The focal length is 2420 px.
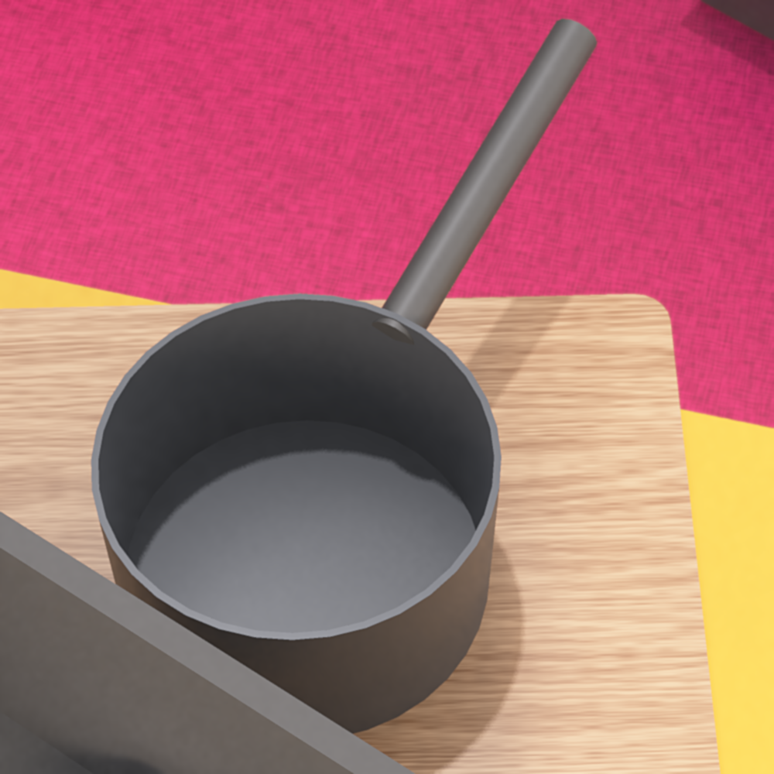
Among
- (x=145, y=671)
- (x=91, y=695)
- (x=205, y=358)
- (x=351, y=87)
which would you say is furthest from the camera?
(x=351, y=87)

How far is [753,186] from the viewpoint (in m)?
2.282

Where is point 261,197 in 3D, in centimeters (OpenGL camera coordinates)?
(-11.8, 17.8, -227.9)

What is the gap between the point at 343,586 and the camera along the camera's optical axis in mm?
1073

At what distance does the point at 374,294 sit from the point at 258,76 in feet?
0.948

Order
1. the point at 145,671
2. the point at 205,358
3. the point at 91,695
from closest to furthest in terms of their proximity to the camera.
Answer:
the point at 145,671
the point at 91,695
the point at 205,358

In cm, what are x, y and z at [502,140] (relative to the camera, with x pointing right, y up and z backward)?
(5.1, 10.9, -107.7)

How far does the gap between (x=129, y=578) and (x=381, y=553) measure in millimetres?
144

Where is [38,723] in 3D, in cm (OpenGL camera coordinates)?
(-14.7, -14.1, -102.0)

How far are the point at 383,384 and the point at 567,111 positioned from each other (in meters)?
1.290

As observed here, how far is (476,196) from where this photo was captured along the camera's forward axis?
1.066 meters

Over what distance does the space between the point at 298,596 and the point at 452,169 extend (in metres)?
1.266

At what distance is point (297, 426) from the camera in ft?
3.679

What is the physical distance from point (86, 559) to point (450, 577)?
19.8 cm

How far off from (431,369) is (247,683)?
0.232m

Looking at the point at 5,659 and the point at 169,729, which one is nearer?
the point at 169,729

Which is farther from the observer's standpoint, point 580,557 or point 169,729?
point 580,557

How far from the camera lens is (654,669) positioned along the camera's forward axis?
105.3 centimetres

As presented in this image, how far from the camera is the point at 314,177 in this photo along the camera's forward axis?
229.2cm

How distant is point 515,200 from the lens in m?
2.275

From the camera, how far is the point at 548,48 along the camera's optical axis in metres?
1.096

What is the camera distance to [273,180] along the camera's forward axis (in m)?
2.290
